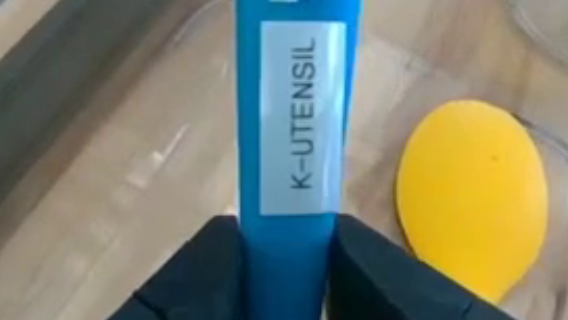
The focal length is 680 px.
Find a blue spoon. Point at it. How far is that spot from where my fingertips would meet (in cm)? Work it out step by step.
Where the fingertips would meet: pixel (288, 246), depth ~ 11.0 cm
Blue spoon: pixel (289, 59), depth ~ 8.2 cm
Forward = object depth - fingertip depth = 8.2 - 11.0 = -2.8 cm
Right of the fingertips ~ -0.2 cm
Down from the fingertips ~ -2.7 cm
Straight-line distance = sqrt(forward**2 + right**2 + down**2) = sqrt((-2.8)**2 + (-0.2)**2 + (-2.7)**2) = 3.9 cm
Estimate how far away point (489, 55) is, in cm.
22.3
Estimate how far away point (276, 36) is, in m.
0.082
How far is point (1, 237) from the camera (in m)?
0.175
